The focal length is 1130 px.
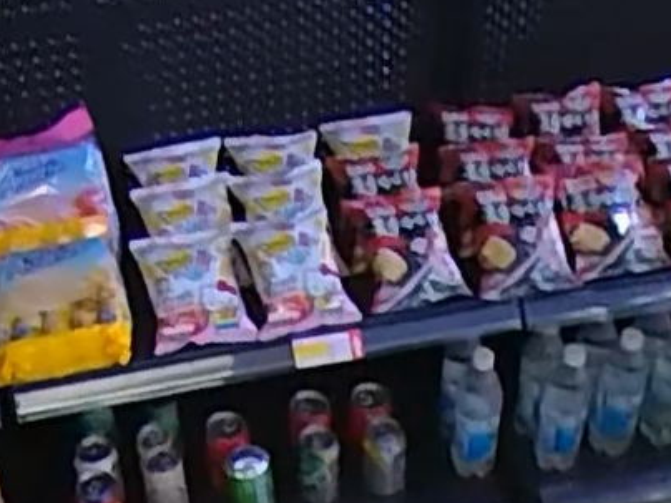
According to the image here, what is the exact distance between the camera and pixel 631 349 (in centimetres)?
158.3

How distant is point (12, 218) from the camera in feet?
4.84

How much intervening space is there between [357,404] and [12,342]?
0.49 m

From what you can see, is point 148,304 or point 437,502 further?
point 437,502

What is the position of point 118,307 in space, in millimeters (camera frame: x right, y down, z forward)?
(-272, 71, 1402)

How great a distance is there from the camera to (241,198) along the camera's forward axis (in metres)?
1.48

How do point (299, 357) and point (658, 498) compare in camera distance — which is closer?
point (299, 357)

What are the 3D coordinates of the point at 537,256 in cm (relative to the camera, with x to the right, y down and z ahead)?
(25.7, 0.7, 146.8)

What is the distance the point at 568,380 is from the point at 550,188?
26.8 cm

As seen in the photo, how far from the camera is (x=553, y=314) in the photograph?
4.807ft

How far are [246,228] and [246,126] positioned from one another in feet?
0.54

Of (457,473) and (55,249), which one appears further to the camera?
(457,473)

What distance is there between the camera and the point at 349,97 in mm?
1594

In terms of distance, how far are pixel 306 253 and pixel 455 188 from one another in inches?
8.79

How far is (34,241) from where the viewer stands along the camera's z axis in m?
1.46

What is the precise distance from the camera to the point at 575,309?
1.47m

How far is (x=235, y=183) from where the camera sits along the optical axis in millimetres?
1484

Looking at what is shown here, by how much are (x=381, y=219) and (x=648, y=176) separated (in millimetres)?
346

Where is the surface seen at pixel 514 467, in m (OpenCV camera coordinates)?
(0.257, 0.311, 1.641)

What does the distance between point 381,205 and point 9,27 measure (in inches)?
20.90

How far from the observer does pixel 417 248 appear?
4.735 feet
